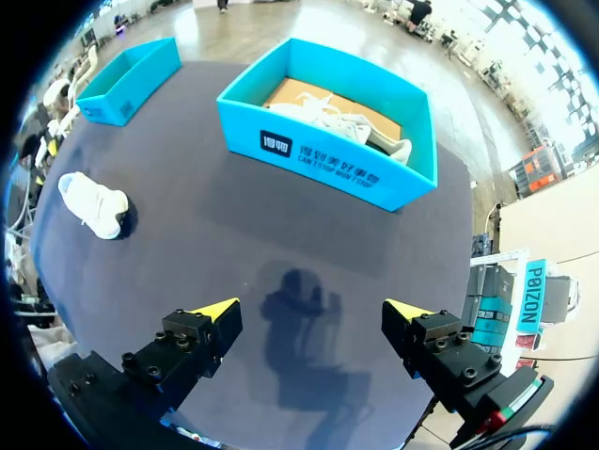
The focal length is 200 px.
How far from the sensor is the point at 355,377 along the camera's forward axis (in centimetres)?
29.5

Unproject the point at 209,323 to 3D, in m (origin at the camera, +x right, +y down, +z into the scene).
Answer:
(-0.041, 0.043, 0.074)

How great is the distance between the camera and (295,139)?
283 mm

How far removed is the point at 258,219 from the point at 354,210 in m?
0.186

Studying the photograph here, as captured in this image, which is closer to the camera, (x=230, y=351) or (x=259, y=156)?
(x=230, y=351)

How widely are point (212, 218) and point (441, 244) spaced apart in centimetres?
51.1

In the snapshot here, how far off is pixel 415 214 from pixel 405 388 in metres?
0.423

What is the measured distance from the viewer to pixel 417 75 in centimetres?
190.7

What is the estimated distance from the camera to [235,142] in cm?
33.7

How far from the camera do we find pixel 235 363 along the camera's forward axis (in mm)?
278

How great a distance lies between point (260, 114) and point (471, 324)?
148.6cm

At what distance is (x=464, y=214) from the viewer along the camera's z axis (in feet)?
1.411

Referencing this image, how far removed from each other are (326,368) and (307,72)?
0.678 meters

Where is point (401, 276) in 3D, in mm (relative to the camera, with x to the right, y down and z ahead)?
(210, 105, 359)

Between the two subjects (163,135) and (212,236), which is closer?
(212,236)

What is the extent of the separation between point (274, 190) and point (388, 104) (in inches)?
14.98

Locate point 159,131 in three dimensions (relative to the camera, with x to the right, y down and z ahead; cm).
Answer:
(-35.7, -23.6, 36.5)

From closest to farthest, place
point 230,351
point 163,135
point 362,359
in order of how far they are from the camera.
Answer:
point 230,351 < point 362,359 < point 163,135

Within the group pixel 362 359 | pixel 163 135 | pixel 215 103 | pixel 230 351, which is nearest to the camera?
pixel 230 351

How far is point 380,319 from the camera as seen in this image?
0.331 metres

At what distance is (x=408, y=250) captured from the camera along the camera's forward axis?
374 millimetres

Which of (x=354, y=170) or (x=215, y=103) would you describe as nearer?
(x=354, y=170)

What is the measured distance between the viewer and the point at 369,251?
36.1 centimetres
